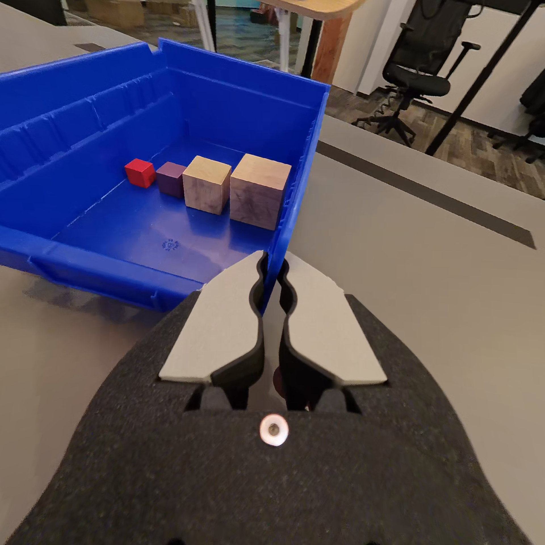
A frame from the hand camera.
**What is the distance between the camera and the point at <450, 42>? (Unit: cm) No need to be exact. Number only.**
194

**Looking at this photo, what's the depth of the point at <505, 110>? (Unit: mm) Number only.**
3020

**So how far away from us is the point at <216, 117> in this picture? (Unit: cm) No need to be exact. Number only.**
30

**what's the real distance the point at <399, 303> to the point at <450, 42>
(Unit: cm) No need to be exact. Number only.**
297

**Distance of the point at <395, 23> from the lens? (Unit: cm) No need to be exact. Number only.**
263

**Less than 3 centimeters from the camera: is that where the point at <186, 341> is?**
no

